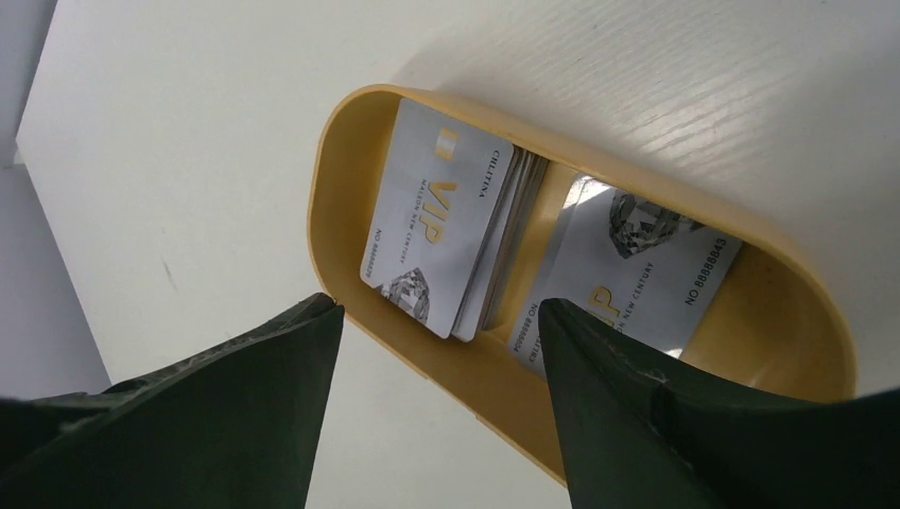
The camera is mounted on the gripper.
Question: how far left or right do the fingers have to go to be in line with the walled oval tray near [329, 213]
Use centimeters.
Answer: Left by 5.0 centimeters.

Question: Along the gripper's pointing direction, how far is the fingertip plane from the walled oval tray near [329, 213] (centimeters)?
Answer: About 6.3 centimeters.

